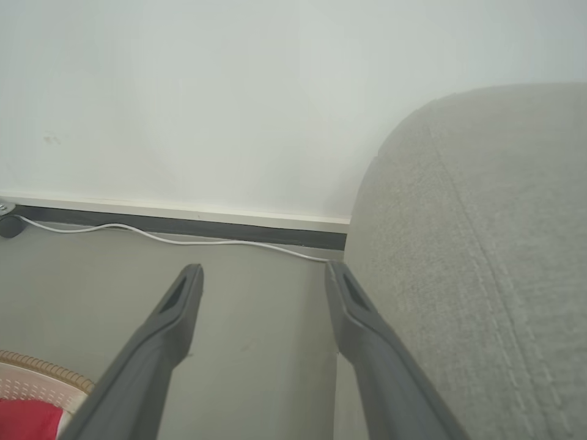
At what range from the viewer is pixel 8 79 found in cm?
46.4

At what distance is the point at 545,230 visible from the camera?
12.6cm

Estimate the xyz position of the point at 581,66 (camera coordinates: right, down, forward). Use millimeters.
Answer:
(334, -178, 379)

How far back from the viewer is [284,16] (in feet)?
1.249

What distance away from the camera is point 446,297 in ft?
0.434

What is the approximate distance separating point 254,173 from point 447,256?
0.424 meters

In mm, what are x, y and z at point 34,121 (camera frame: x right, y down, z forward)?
(-479, -185, 512)

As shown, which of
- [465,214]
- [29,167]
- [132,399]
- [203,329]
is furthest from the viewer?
[29,167]

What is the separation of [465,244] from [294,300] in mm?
399

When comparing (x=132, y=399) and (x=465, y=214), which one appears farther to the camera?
(x=465, y=214)

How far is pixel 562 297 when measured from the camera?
0.104 metres

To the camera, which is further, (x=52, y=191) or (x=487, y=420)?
(x=52, y=191)

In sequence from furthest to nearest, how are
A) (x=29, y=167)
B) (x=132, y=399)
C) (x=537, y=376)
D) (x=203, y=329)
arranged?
(x=29, y=167) → (x=203, y=329) → (x=537, y=376) → (x=132, y=399)

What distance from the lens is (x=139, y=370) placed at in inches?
2.39

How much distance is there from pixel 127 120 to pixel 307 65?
0.310m

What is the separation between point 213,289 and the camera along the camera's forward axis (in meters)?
0.527

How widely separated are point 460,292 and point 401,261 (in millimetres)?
48

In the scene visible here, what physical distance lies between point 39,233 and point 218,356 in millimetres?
564

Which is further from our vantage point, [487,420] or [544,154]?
[544,154]

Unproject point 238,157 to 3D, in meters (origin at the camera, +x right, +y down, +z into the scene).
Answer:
(-0.095, -0.106, 0.515)

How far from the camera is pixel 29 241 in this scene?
2.028 feet

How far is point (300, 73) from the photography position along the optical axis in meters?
0.420

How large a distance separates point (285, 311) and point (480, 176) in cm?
38.6
